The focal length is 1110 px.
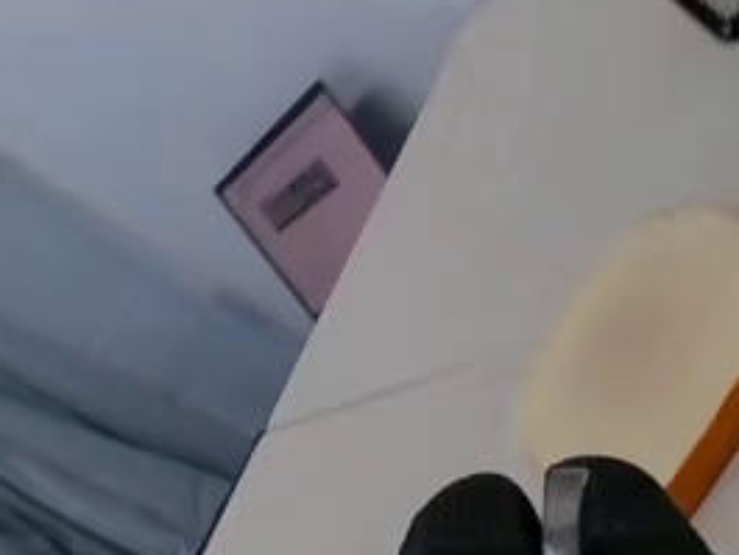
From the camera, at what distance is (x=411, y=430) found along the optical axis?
0.530 metres

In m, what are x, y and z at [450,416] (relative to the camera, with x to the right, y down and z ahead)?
(0.037, 0.064, 0.497)

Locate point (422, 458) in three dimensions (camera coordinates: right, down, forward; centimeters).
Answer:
(2.4, 8.3, 49.8)

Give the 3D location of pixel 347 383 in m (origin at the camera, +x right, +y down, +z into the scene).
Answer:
(-0.013, 0.064, 0.655)

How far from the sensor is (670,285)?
1.195 ft

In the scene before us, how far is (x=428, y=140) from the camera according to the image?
31.50 inches

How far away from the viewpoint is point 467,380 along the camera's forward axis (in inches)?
19.83

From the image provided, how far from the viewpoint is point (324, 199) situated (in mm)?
1119

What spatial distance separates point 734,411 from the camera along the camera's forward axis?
306 mm

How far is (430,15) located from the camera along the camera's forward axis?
2.983 feet

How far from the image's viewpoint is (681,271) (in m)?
0.364

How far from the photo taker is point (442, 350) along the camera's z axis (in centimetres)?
55.4
